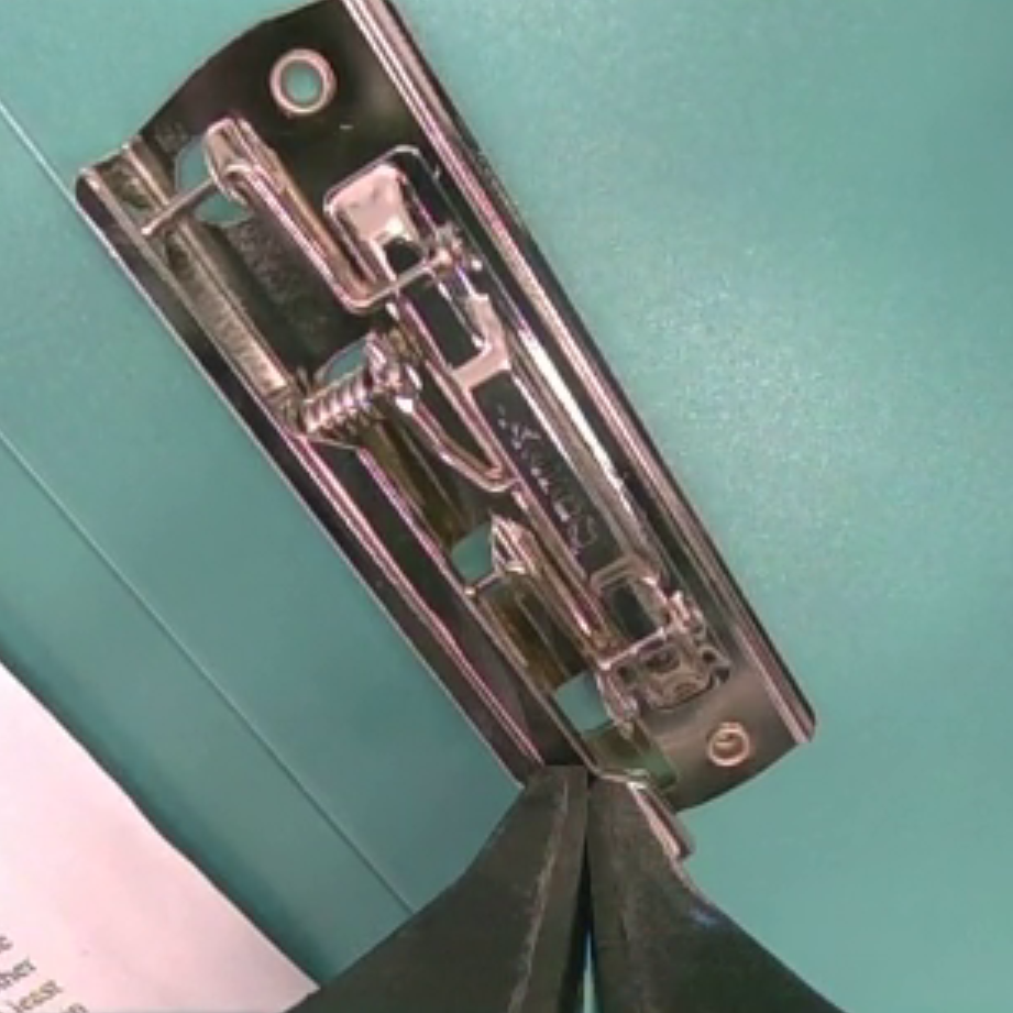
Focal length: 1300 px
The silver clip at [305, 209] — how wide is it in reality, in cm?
3.4 centimetres.
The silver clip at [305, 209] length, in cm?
9.1 centimetres.
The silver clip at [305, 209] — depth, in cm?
12.5 centimetres.
